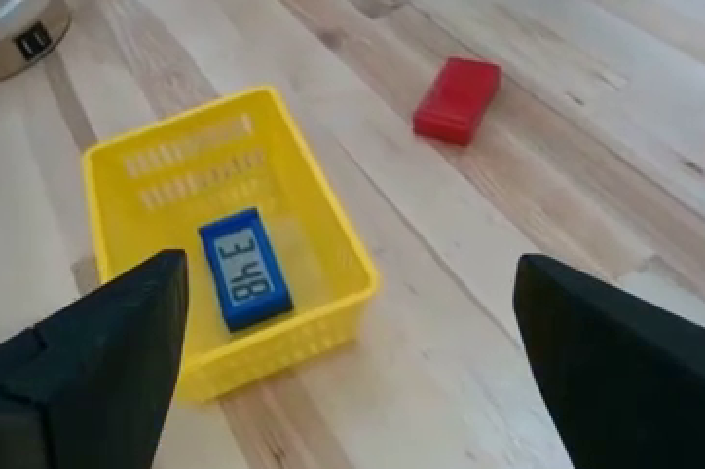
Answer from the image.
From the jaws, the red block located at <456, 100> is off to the right as seen in the photo.
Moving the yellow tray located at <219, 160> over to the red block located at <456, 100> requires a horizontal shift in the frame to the right.
